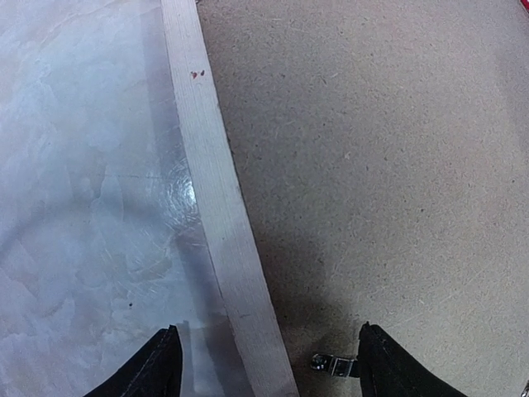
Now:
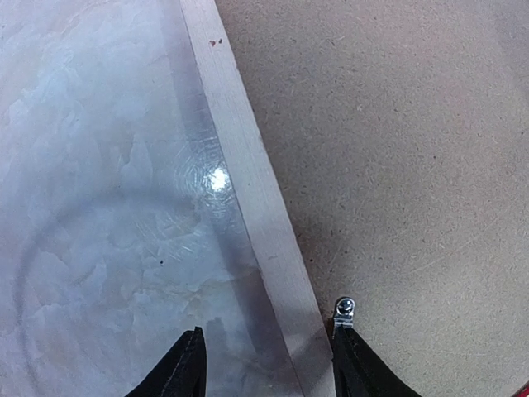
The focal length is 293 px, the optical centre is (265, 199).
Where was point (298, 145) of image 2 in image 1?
[279, 194]
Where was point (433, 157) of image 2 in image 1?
[420, 210]
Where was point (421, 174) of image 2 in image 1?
[406, 228]
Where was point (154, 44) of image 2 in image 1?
[134, 67]
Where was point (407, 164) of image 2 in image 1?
[392, 217]
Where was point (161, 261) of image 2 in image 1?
[130, 304]
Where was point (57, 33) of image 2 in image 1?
[37, 43]
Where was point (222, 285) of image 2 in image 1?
[193, 332]
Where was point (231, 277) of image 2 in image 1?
[202, 325]
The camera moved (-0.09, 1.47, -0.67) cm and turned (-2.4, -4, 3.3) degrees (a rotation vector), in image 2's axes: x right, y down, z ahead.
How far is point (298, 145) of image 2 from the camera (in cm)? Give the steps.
Match in image 1: (279, 194)
Lens distortion: small
Without the rotation = (279, 194) rotated by (2.4, 4, -3.3) degrees = (299, 180)
Parallax in y = 180 - 145 = 35 px
Pixels from centre = 180 - 199 = -19 px
Depth = (focal length * move down - pixels from centre * move ahead) / parallax = (293 * 1.47 - (-19) * (-0.67)) / 35 = (430.71 - 12.73) / 35 = 417.98 / 35 = 11.9 cm
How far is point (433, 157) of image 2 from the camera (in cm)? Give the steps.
Match in image 1: (420, 210)
Lens distortion: too large to triangulate
Depth by eye ≈ 11.5 cm
